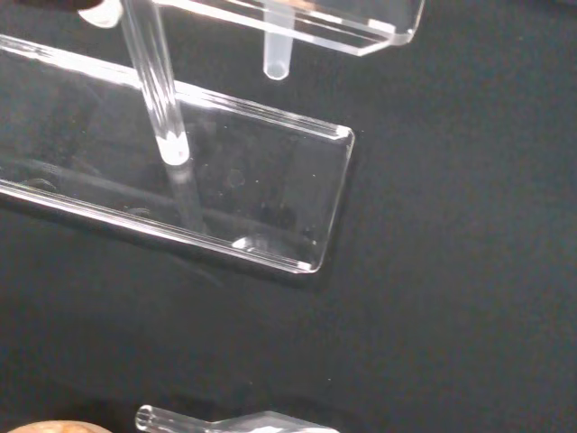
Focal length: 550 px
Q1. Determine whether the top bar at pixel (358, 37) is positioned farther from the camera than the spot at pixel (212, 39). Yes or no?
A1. no

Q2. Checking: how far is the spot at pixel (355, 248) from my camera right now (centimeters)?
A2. Looks like 31.6 cm.

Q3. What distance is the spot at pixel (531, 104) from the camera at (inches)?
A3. Approximately 14.3 in.

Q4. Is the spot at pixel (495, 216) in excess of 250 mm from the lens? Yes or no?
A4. yes

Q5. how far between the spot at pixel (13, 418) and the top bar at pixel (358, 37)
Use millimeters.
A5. It comes to 244 mm.

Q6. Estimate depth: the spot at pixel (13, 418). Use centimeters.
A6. It's 26.9 cm away.

